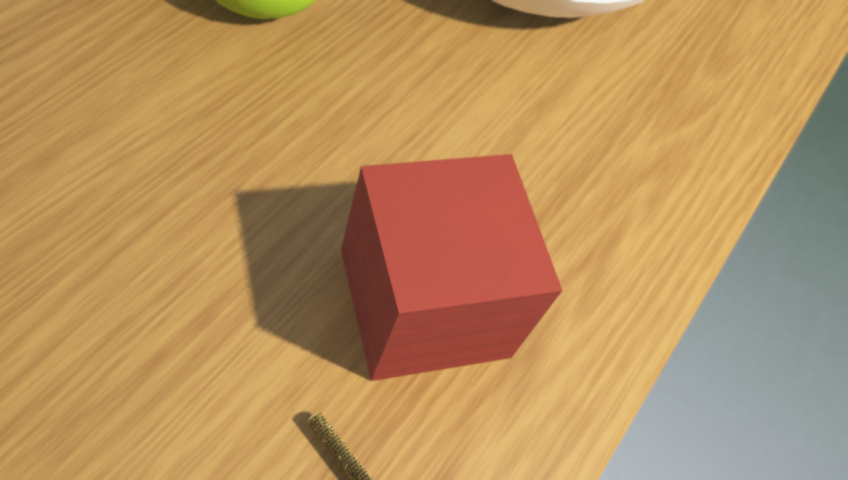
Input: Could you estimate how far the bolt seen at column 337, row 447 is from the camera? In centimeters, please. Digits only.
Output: 25.5
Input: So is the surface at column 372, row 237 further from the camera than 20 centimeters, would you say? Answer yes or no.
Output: Yes.
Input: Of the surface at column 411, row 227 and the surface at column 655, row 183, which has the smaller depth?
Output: surface at column 411, row 227
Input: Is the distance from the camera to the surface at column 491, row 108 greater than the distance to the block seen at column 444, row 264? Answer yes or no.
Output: Yes.
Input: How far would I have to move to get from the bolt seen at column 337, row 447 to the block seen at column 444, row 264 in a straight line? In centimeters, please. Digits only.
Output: 6.8
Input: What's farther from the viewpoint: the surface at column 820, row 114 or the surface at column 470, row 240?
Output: surface at column 820, row 114
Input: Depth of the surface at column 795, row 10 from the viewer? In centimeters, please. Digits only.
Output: 44.1
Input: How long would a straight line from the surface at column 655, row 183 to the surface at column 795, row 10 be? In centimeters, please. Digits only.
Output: 16.9
